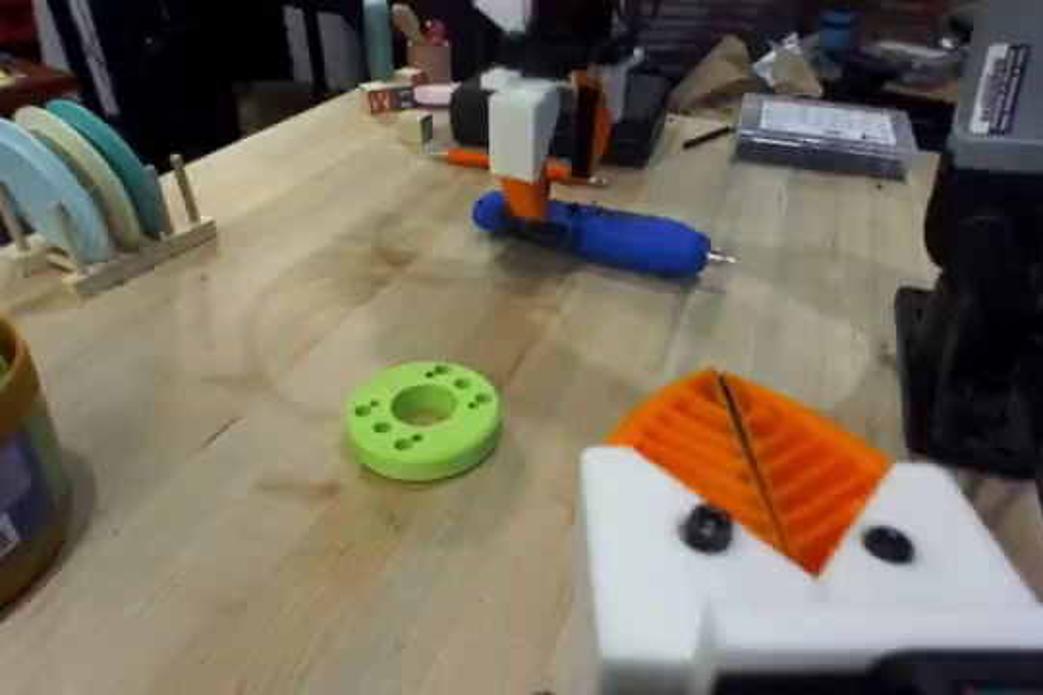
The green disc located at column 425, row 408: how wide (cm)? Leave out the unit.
8.7
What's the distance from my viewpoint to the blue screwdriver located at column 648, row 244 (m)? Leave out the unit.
0.553
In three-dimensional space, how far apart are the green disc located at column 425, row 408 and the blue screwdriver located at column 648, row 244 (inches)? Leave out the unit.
9.2
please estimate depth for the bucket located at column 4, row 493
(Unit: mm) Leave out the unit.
287
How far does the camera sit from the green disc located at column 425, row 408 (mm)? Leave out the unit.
420
